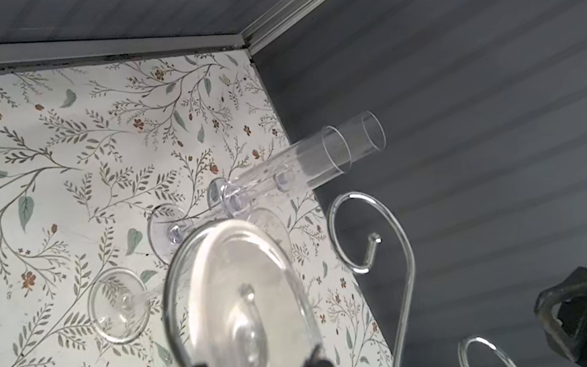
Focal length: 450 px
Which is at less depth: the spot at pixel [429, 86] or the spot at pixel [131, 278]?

the spot at pixel [131, 278]

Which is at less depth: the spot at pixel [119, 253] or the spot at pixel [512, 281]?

the spot at pixel [119, 253]

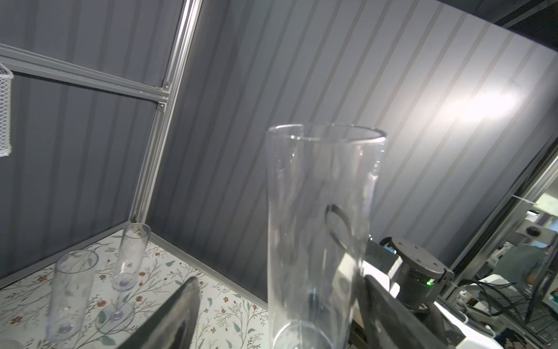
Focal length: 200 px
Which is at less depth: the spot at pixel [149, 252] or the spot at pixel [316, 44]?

the spot at pixel [316, 44]

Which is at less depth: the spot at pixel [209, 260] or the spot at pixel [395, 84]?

the spot at pixel [395, 84]

